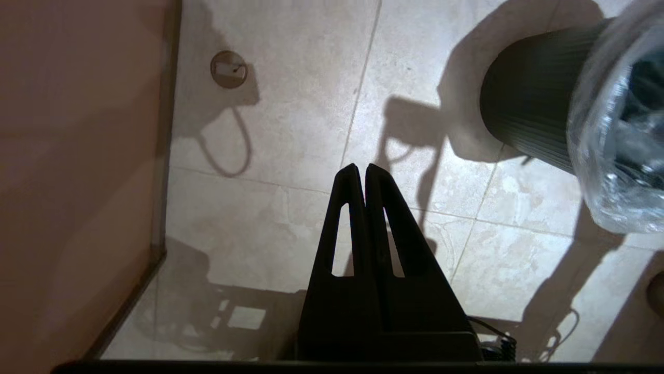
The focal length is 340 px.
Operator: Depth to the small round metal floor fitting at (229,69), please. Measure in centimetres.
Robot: 55.6 cm
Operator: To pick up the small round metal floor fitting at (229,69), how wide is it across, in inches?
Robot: 2.3 in
